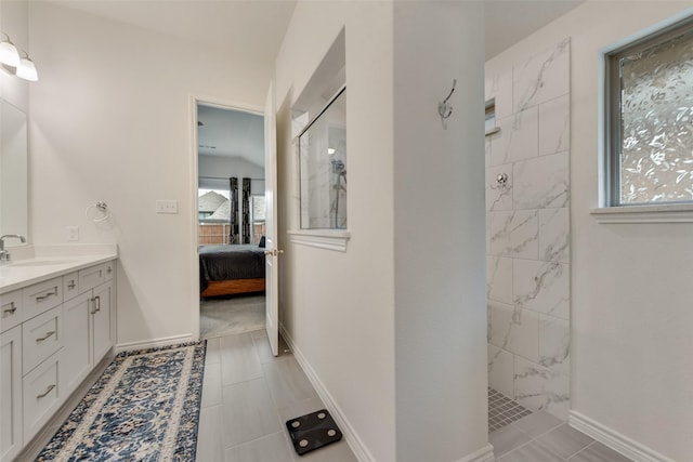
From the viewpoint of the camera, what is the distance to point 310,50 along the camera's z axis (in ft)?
5.88

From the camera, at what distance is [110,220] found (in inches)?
89.0

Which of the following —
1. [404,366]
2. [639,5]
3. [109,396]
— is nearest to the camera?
[404,366]

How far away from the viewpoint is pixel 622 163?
1414 millimetres

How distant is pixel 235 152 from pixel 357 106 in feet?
20.4

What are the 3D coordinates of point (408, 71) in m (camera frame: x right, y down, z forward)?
(0.23, -0.59, 1.01)

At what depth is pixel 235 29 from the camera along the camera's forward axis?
7.66ft

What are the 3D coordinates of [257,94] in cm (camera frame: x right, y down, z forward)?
(-90, -137, 273)

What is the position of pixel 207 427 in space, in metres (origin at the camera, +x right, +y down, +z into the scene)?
(-0.74, 1.04, 1.44)

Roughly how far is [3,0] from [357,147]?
2.67 m

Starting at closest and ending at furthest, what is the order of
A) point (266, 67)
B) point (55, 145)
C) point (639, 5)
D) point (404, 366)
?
1. point (404, 366)
2. point (639, 5)
3. point (55, 145)
4. point (266, 67)

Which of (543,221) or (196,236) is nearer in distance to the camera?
(543,221)

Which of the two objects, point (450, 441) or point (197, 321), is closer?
point (450, 441)

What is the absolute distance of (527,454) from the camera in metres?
1.29

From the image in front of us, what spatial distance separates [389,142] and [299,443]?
4.74 feet

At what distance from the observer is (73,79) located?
2.15m

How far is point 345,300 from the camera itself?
138cm

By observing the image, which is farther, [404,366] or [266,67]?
[266,67]

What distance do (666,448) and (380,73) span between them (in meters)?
2.00

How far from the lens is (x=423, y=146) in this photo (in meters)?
1.04

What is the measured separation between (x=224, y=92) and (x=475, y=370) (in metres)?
2.96

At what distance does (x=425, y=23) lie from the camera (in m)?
1.04

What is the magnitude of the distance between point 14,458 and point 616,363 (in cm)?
276
